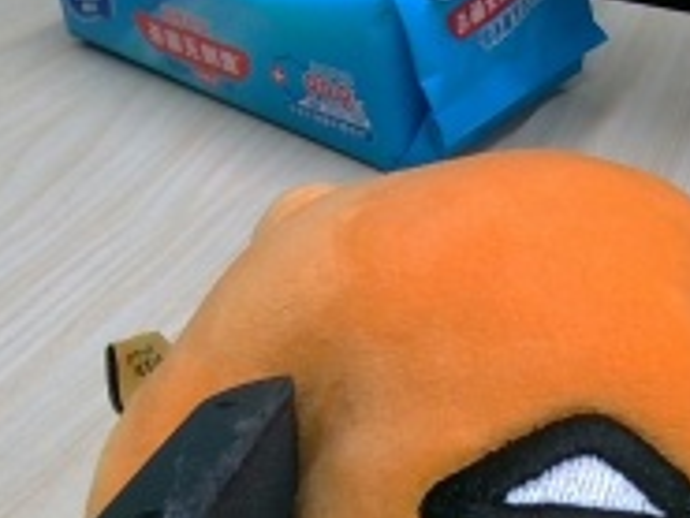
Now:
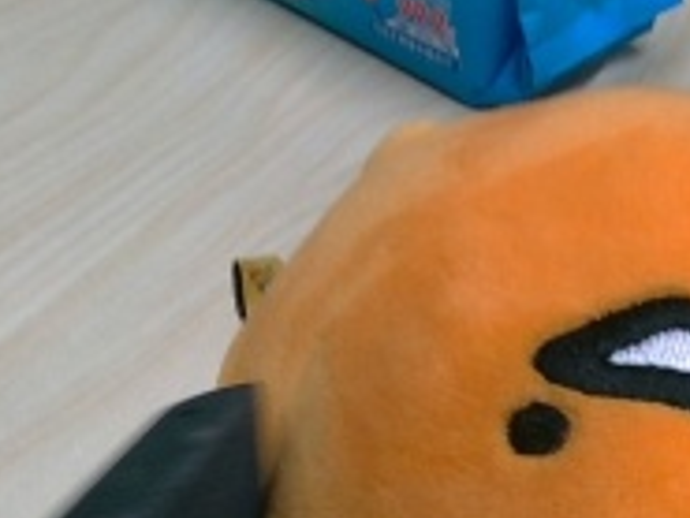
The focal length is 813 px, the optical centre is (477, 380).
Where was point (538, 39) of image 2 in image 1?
[444, 101]
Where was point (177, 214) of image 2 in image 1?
[86, 322]
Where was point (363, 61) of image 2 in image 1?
[286, 142]
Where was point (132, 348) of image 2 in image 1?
[30, 467]
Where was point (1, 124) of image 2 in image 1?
out of view
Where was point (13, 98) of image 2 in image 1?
out of view
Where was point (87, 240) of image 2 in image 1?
out of view
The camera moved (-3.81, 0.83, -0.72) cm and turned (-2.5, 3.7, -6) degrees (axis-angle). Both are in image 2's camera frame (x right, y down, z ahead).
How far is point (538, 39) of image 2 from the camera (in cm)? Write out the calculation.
Same point in image 1: (444, 101)
Lens distortion: small
Without the rotation = (444, 101) rotated by (2.5, -3.7, 6) degrees = (422, 55)
Disparity in x = 422 − 538 = -116 px
Pixels from centre = 422 − 477 = -55 px
Depth = (focal length × move right − pixels from centre × move ahead) ÷ disparity = (813 × (-3.81) − (-55) × (-0.72)) ÷ (-116) = (-3097.53 − 39.6) ÷ (-116) = -3137.13 ÷ (-116) = 27.0 cm
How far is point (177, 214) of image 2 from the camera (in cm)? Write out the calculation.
Same point in image 1: (86, 322)
Lens distortion: small
Without the rotation = (86, 322) rotated by (2.5, -3.7, 6) degrees = (28, 239)
Disparity in x = 28 − 177 = -149 px
Pixels from centre = 28 − 477 = -449 px
Depth = (focal length × move right − pixels from centre × move ahead) ÷ disparity = (813 × (-3.81) − (-449) × (-0.72)) ÷ (-149) = (-3097.53 − 323.28) ÷ (-149) = -3420.81 ÷ (-149) = 23.0 cm
